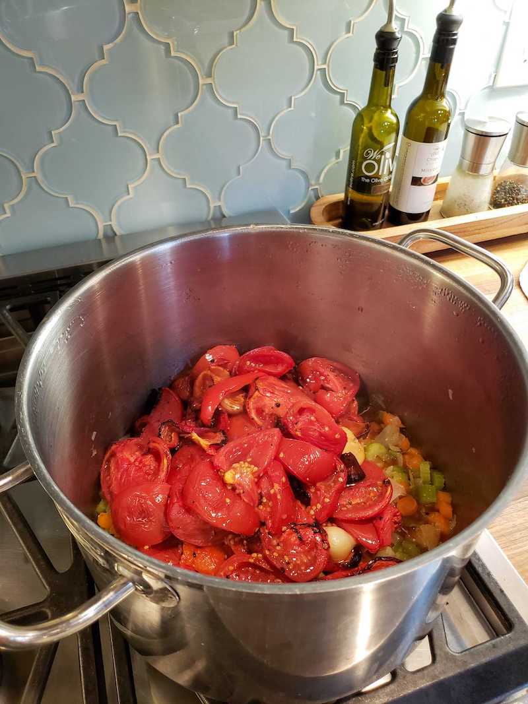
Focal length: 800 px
true-size winner the bottle label at 416,175 vs the pot handle at 470,253 - the pot handle
more distant: the dark green glass bottle at 375,139 or the pot handle at 470,253 - the dark green glass bottle
the dark green glass bottle at 375,139 width - 55 mm
the dark green glass bottle at 375,139 length estimate - 279 mm
true length of the pepper grinder at 475,167 - 133 mm
real length of the black bottle cap at 387,48 - 46 mm
